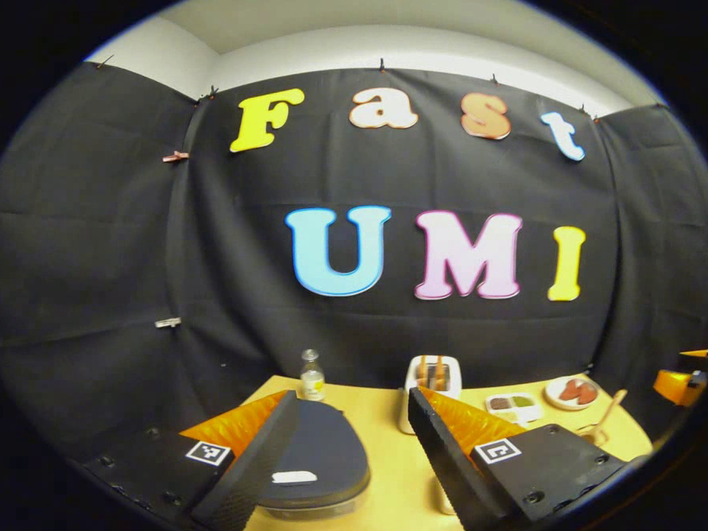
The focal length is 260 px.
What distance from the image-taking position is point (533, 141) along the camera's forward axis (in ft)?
2.082

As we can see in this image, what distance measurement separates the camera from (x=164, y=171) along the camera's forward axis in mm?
730

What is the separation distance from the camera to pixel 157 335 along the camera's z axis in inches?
27.58

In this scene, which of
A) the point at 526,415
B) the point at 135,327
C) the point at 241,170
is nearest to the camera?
the point at 526,415

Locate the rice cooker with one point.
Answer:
(314, 455)

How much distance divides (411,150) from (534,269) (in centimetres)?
59.2

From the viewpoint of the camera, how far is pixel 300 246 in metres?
0.811

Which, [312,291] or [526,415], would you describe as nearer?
[526,415]

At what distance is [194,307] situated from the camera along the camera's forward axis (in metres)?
0.822

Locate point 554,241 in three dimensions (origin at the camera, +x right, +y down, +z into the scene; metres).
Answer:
(0.668, -0.101, 0.649)

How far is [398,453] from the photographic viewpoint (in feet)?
1.353

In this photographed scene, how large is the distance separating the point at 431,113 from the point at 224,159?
81.7 cm

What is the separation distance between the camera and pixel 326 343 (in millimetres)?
789

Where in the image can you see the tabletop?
(386, 494)

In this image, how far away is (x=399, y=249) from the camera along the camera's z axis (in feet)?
2.488

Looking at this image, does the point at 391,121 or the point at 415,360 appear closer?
the point at 415,360

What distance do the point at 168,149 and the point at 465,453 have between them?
1.214m

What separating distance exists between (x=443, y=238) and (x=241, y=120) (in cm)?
98.9

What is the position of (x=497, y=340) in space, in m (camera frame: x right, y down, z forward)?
(0.474, 0.274, 0.707)
